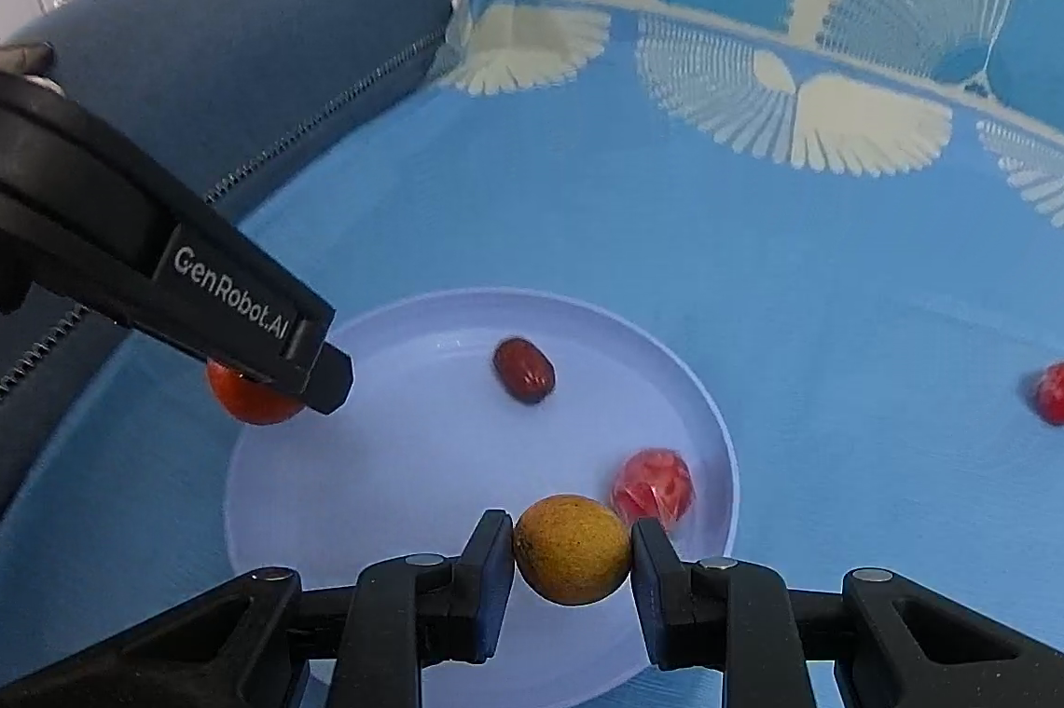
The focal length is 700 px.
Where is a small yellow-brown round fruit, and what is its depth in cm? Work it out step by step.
Position in the image: (571, 548)
Edges: (571, 495), (571, 605)
Apparent span = 605 - 495 = 110 px
Physical span: about 2.1 cm
Distance = focal length * physical span / apparent span = 700 * 2.1 / 110 = 13.4 cm
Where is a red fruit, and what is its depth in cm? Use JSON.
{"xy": [1063, 396], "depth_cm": 28.5}
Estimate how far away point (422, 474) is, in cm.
27.7
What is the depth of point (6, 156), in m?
0.062
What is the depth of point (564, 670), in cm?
21.6
